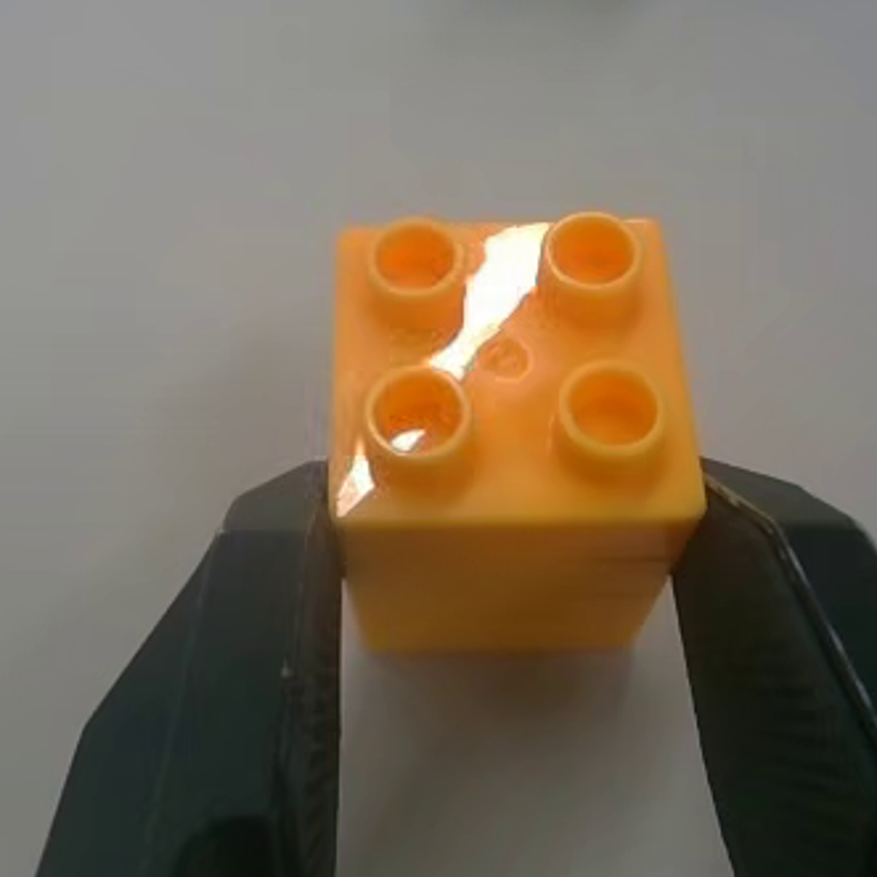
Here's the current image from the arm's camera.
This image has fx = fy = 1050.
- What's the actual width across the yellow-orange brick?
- 3.1 cm
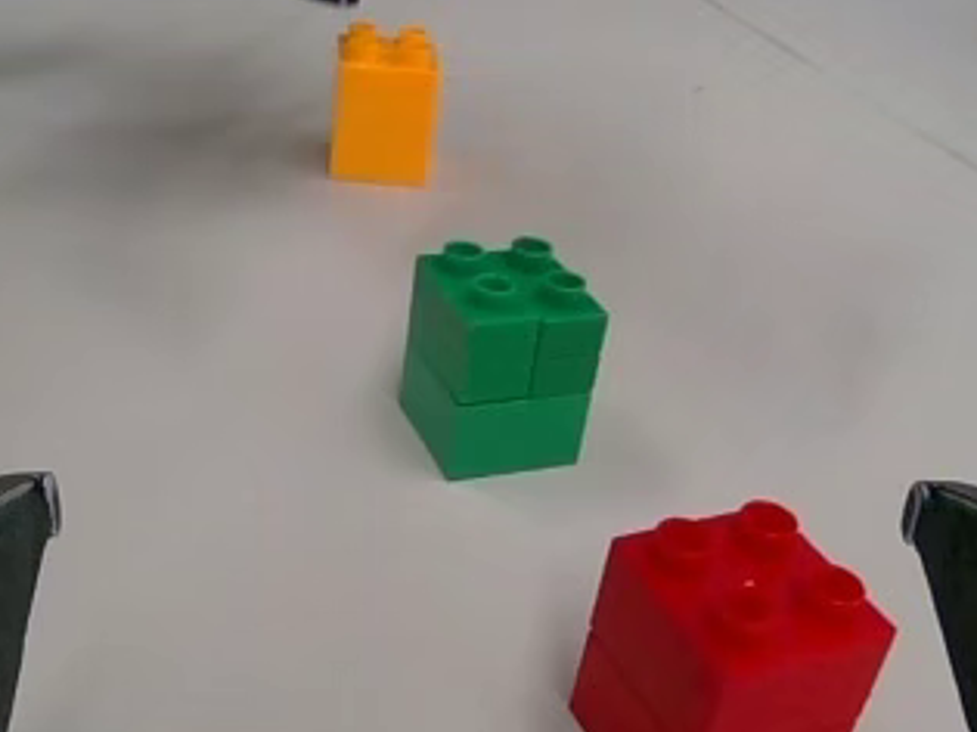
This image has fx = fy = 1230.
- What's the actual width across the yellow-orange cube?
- 3.0 cm
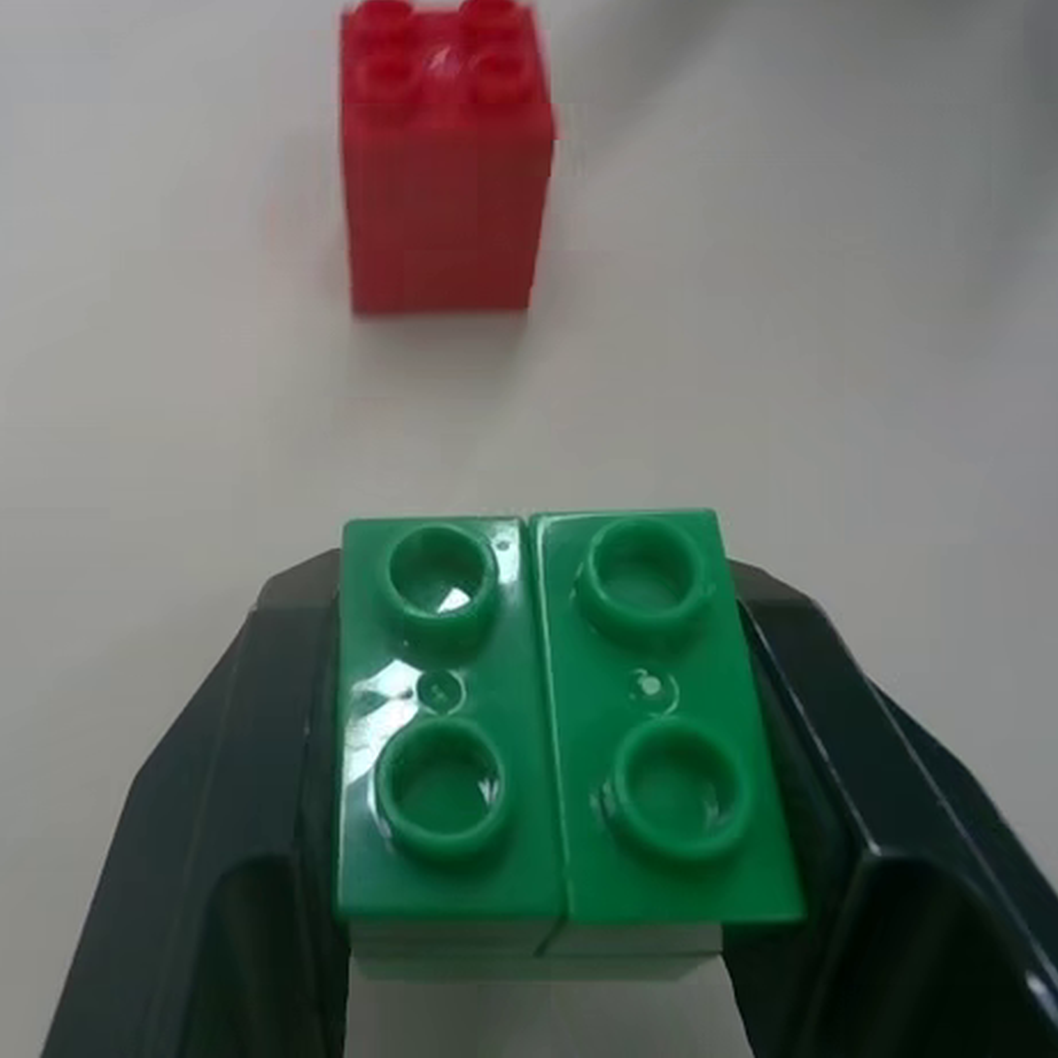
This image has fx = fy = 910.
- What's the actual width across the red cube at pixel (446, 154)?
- 3.1 cm
